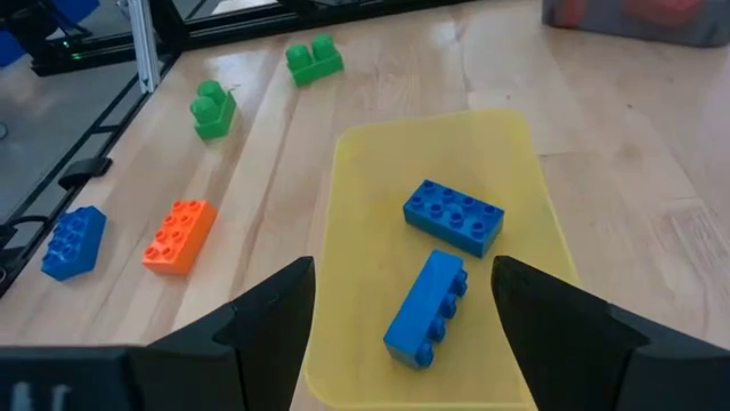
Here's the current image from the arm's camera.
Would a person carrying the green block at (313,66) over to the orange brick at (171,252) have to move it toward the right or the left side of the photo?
left
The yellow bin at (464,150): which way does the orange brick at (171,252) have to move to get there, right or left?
right
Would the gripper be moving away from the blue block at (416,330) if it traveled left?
yes
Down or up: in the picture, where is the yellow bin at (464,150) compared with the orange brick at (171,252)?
up
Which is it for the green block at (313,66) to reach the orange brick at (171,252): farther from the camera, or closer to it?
closer
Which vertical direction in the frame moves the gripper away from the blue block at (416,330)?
up
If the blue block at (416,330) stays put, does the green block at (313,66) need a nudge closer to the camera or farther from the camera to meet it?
closer
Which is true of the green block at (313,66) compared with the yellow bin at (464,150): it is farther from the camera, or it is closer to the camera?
farther
